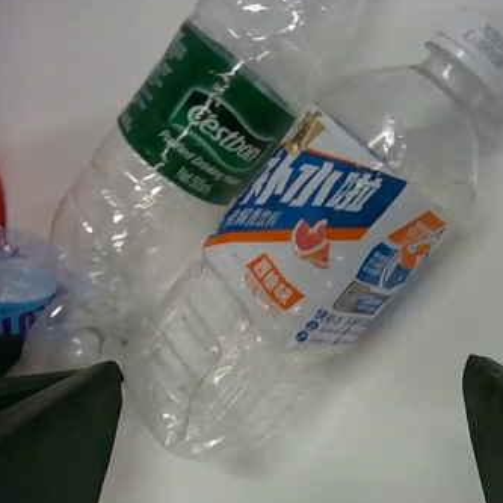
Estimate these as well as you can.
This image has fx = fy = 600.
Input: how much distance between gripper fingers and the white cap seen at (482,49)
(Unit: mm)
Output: The fingertips are 128 millimetres from the white cap seen at (482,49).
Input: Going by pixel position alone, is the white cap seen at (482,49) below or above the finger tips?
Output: The white cap seen at (482,49) appears above the finger tips in the picture.
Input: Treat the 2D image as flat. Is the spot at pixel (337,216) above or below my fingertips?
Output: In the 2D image, the spot at pixel (337,216) is above the fingertips.
